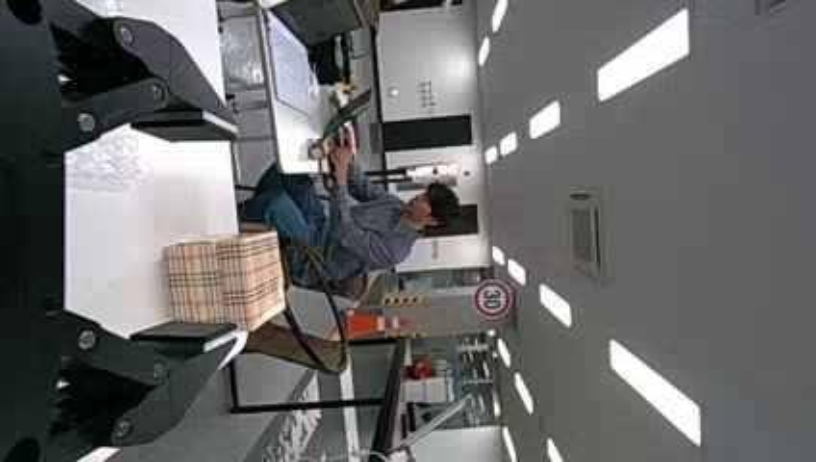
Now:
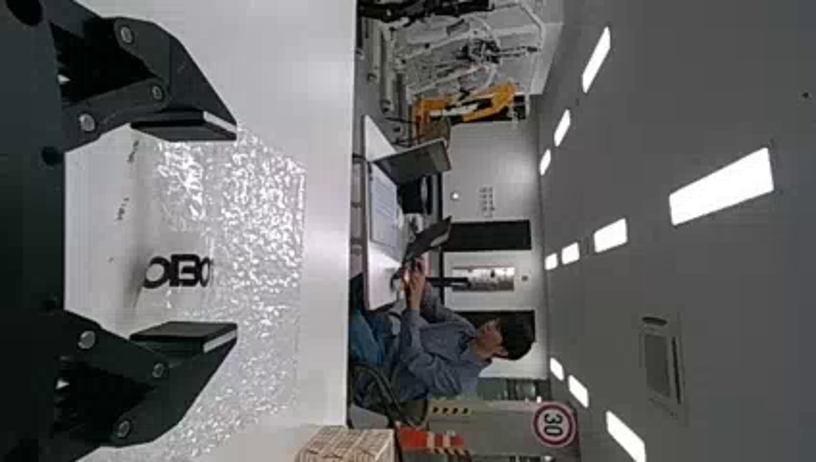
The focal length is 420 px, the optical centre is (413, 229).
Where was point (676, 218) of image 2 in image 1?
[602, 94]
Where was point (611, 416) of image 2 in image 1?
[543, 288]
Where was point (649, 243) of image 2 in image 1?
[579, 123]
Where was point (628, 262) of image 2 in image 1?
[560, 145]
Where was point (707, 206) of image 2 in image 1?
[630, 79]
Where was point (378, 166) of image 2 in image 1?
[276, 16]
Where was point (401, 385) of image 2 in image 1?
[337, 263]
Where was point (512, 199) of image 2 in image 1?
[452, 93]
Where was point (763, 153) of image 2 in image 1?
[683, 14]
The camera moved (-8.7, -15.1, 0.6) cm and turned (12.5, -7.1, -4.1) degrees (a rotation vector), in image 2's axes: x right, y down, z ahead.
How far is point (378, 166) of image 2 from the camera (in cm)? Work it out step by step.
Same point in image 1: (276, 16)
Lens distortion: small
Without the rotation = (276, 16) rotated by (-12.5, 7.1, 4.1) degrees = (351, 119)
Shift in y = 119 - 166 = -47 px
Pixels from centre = 119 - 229 = -110 px
Depth = (focal length · move down - pixels from centre · move ahead) / shift = (420 · (-15.1) - (-110) · 0.6) / (-47) = (-6342 - (-66)) / (-47) = -6276 / (-47) = 133.5 cm
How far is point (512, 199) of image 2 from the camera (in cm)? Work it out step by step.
Same point in image 1: (452, 93)
Lens distortion: small
Without the rotation = (452, 93) rotated by (-12.5, 7.1, 4.1) degrees = (509, 192)
Shift in y = 192 - 199 = -7 px, too small to triangulate
Estimated depth ≈ 787.5 cm
